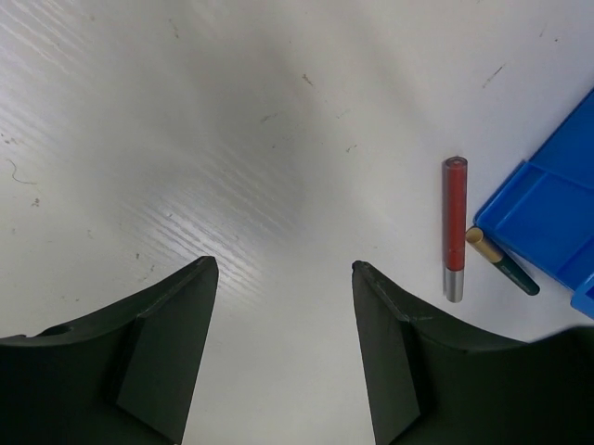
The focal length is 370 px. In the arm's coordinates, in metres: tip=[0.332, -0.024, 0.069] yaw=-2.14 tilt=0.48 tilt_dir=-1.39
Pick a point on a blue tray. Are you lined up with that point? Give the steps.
Blue tray: pixel (539, 215)
Going straight down, the gripper lands at: (247, 202)
Offset right in the picture ≈ 0.180 m
Offset up in the picture ≈ -0.023 m
Picture right, in the arm's axes = (cos(yaw), sin(yaw)) = (cos(-2.14), sin(-2.14)) = (-0.539, -0.842)
Picture up, in the arm's axes = (-sin(yaw), cos(yaw)) = (0.842, -0.539)
Move = offset right × picture right + offset up × picture up = 0.180 × (-0.539, -0.842) + (-0.023) × (0.842, -0.539) = (-0.116, -0.139) m
New position = tip + move = (0.332, -0.024) + (-0.116, -0.139) = (0.216, -0.163) m
Distance to move = √((-0.116)² + (-0.139)²) = 0.181 m
Lined up (within 0.02 m)? 0.181 ≥ 0.02, so no
